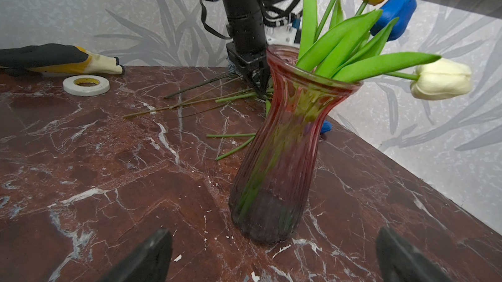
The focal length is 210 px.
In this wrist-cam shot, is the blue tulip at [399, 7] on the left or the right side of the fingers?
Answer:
right
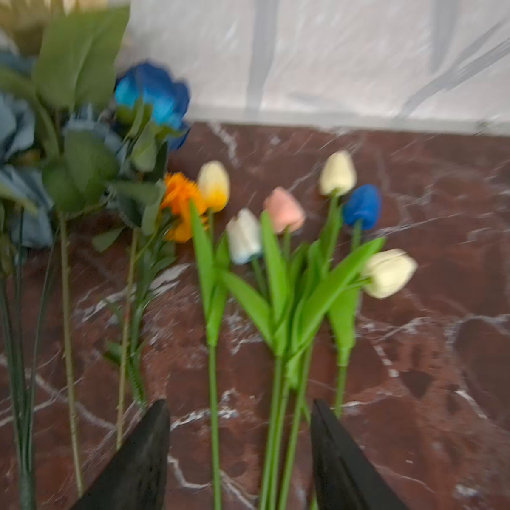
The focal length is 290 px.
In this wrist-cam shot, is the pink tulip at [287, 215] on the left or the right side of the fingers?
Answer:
right
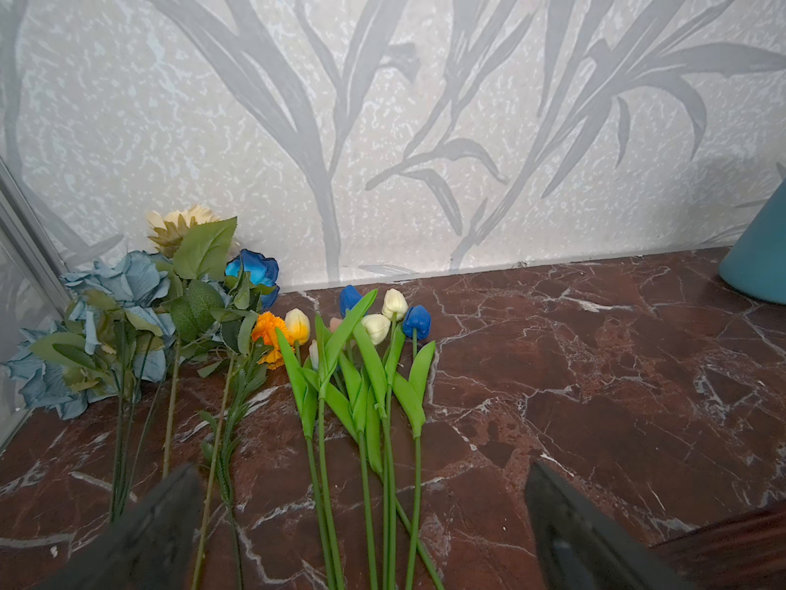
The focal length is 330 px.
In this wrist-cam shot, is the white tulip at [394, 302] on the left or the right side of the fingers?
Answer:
right
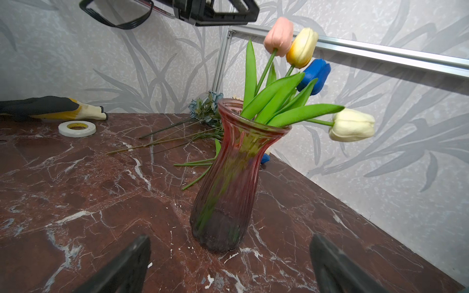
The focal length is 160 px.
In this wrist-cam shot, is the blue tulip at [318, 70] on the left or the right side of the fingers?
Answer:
right
